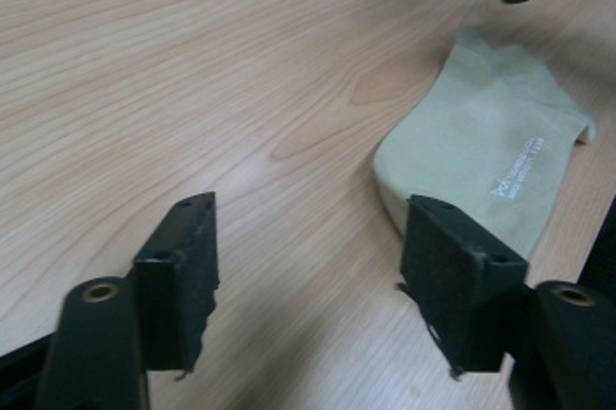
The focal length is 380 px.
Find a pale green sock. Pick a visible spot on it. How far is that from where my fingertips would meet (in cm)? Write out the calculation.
Where the fingertips would meet: pixel (309, 236), depth ≈ 11.4 cm
Pale green sock: pixel (474, 153), depth ≈ 18.4 cm
Forward = object depth - fingertip depth = 18.4 - 11.4 = 7.0 cm
Right of the fingertips ≈ 8.6 cm
Down from the fingertips ≈ -3.5 cm
Distance = sqrt(forward^2 + right^2 + down^2) = sqrt(7.0^2 + 8.6^2 + (-3.5)^2) = 11.6 cm
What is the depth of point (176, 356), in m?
0.07
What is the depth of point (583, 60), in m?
0.27
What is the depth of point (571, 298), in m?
0.07
